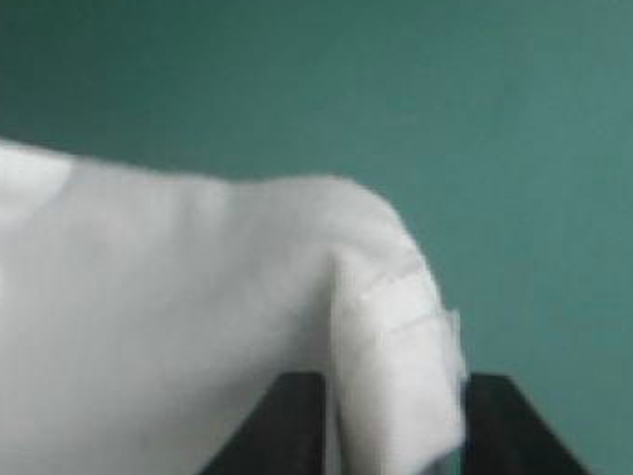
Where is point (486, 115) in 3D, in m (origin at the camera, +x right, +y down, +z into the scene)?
(0.037, -0.027, 0.195)

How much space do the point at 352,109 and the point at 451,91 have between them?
2.2 cm

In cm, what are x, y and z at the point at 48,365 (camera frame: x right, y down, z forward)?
(-4.6, 2.2, 16.4)

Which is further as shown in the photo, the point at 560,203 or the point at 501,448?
the point at 560,203

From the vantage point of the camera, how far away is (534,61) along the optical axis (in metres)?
0.197

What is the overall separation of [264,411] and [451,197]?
0.317ft

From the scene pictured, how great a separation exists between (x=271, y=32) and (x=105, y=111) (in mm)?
38

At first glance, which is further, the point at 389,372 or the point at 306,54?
the point at 306,54

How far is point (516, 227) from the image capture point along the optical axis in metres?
0.192

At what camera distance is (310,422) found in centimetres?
10.4

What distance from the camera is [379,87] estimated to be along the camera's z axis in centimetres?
19.4

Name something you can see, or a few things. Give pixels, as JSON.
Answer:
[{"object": "shirt", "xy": [76, 301]}]

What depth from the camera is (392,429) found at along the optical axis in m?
0.117

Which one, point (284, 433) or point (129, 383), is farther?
point (129, 383)

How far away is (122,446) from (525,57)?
0.115 meters

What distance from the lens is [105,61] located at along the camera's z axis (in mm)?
190

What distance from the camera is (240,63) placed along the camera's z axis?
19.2cm

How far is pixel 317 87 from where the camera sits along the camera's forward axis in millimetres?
193
